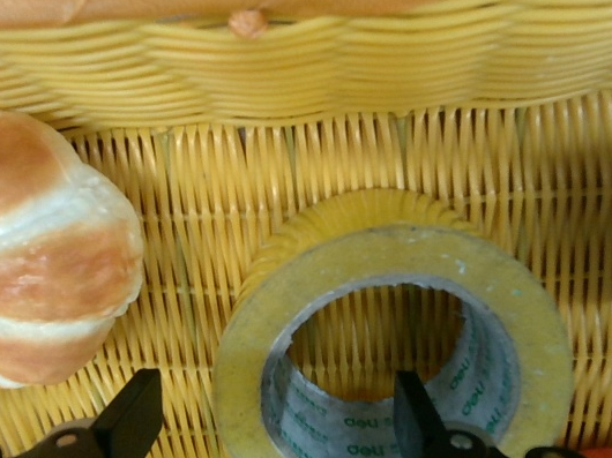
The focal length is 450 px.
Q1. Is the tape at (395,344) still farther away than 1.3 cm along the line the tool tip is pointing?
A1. yes

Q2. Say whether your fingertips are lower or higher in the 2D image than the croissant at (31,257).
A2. lower

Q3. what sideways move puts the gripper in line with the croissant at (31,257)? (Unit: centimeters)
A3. left: 7 cm

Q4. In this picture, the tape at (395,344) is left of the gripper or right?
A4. right

